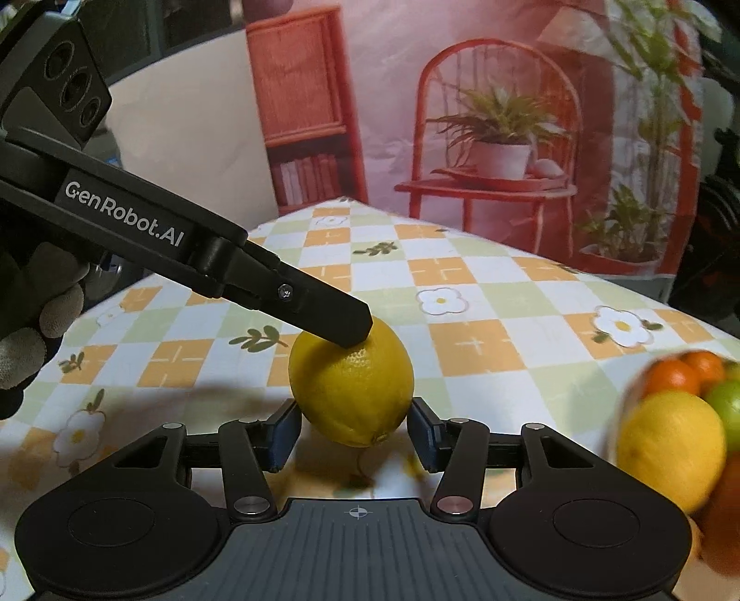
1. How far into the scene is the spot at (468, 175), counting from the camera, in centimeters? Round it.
70 centimeters
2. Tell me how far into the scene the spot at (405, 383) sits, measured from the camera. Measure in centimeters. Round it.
13 centimeters
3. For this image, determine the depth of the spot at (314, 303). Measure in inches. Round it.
4 inches
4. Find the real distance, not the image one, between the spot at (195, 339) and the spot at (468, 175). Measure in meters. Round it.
0.68 meters
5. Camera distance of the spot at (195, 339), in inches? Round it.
10 inches
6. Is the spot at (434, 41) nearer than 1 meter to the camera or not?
yes
